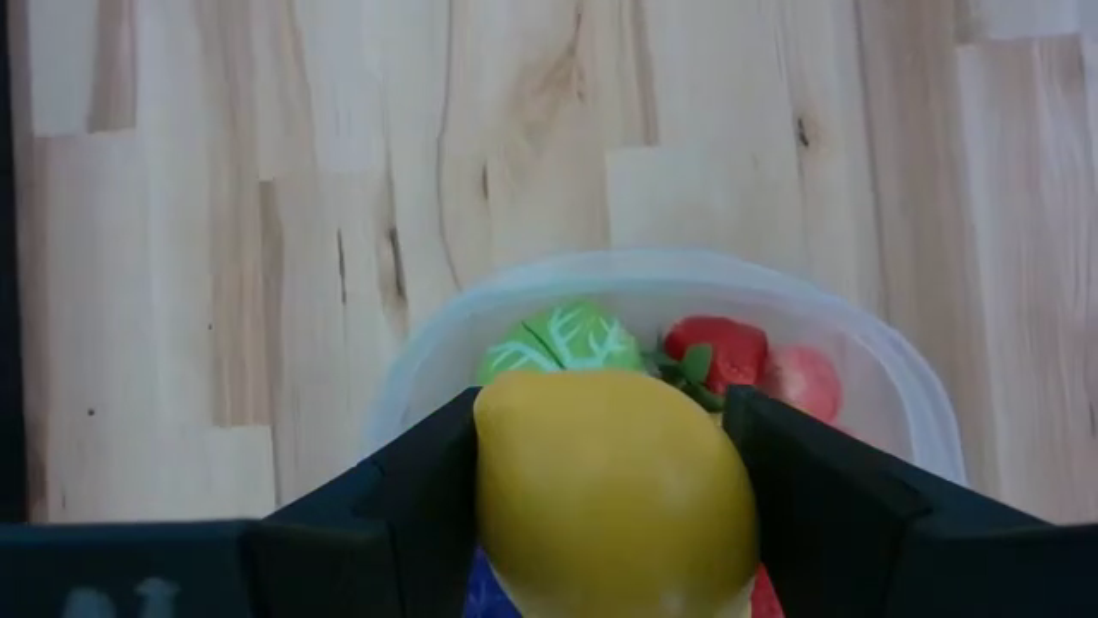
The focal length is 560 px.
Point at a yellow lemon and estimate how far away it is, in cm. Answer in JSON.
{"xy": [613, 490], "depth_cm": 7.5}
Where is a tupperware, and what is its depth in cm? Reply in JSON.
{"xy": [892, 371], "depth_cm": 15.7}
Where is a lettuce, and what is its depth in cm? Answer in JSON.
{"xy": [563, 340], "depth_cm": 15.8}
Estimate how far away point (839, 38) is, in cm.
20.4
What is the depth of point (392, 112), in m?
0.210
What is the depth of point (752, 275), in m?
0.159
